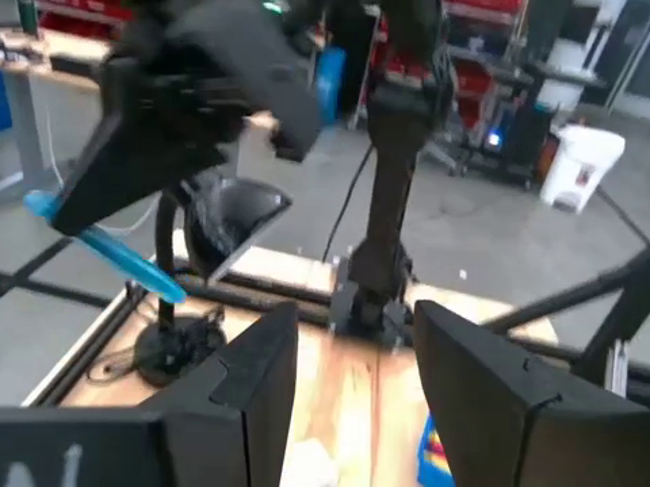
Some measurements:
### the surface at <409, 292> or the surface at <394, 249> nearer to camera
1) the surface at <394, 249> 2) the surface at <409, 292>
1

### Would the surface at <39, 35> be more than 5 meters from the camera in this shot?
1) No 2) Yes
1

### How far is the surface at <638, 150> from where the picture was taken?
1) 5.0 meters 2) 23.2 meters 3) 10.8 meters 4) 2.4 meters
1

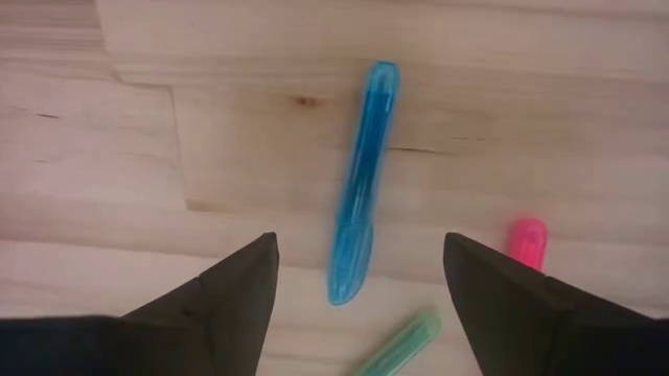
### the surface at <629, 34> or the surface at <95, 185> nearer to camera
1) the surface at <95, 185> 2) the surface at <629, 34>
2

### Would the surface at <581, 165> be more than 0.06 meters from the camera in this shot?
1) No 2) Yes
2

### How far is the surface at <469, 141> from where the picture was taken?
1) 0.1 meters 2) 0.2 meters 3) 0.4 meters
1

